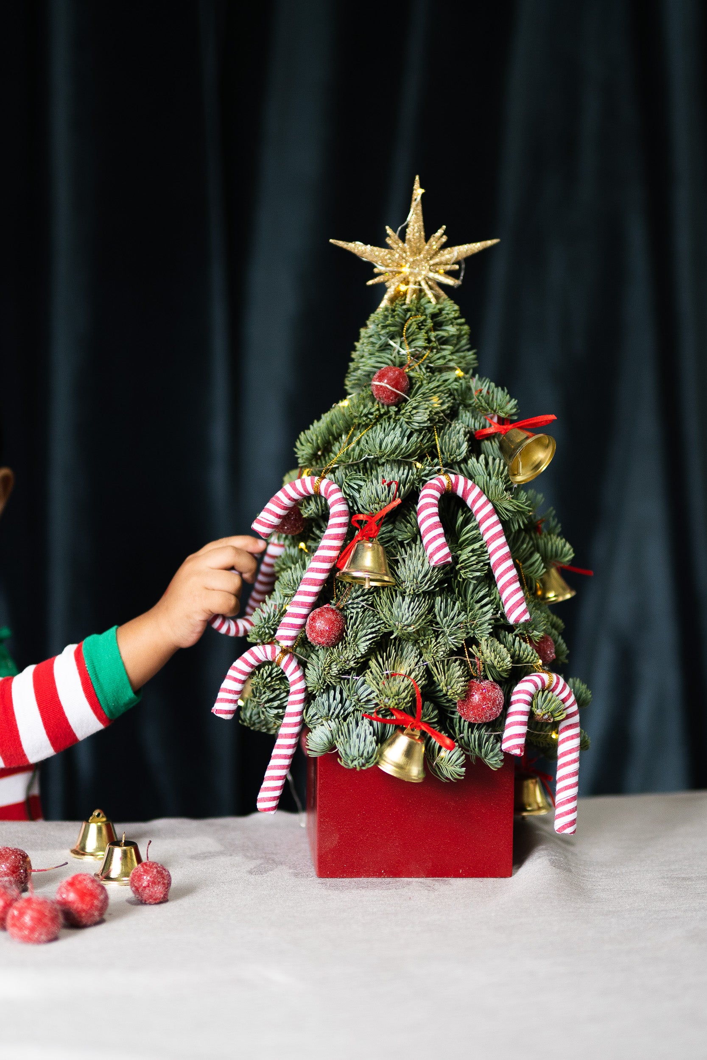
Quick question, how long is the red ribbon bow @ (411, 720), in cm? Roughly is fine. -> ~7 cm
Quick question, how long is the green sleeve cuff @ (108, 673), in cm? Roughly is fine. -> ~7 cm
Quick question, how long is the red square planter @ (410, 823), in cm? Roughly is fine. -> ~16 cm
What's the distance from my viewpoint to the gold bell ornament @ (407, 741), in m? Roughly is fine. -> ~1.09 m
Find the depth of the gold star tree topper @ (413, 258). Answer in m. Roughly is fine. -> ~1.20 m
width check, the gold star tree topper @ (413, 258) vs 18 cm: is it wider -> No
